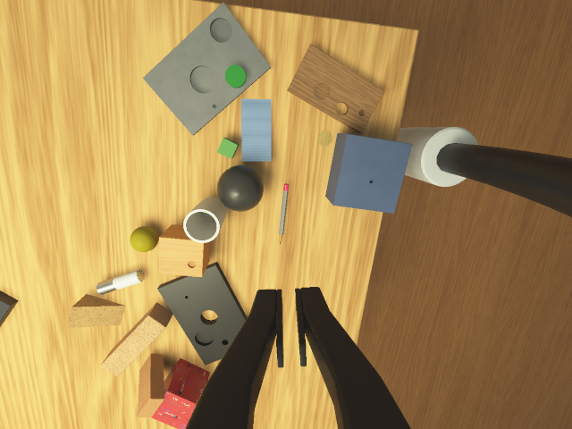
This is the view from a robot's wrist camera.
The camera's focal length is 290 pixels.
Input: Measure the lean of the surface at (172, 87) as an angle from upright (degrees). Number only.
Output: 90
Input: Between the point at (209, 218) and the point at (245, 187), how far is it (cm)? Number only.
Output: 11
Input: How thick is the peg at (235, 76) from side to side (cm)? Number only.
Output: 3
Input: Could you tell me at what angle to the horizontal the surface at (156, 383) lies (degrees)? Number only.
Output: 90
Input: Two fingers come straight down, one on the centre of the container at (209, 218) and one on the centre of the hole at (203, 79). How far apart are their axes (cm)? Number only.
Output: 19
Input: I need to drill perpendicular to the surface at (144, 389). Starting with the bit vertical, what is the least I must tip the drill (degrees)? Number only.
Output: 68
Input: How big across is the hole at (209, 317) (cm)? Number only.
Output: 3
